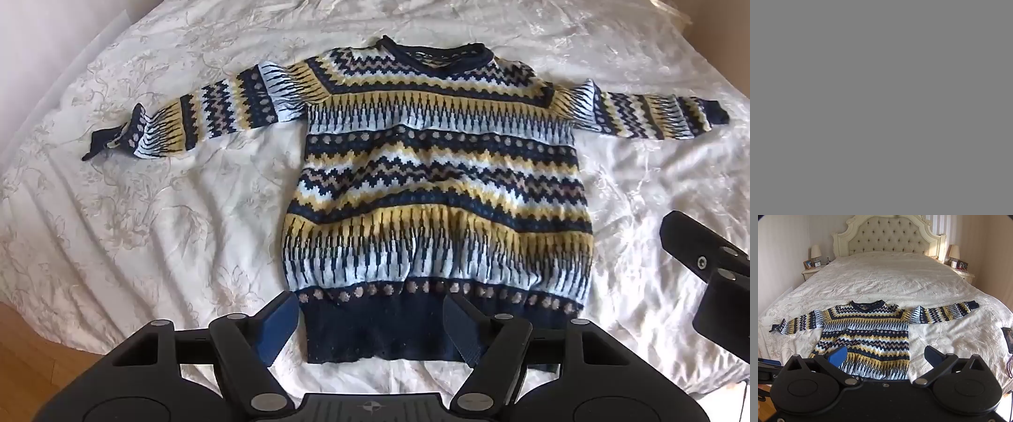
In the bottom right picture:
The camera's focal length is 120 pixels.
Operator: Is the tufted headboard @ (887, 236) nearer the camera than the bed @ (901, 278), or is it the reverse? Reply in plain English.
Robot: Checking the tufted headboard @ (887, 236) against the bed @ (901, 278), the one with less depth is the bed.
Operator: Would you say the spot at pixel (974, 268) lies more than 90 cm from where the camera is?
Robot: Yes
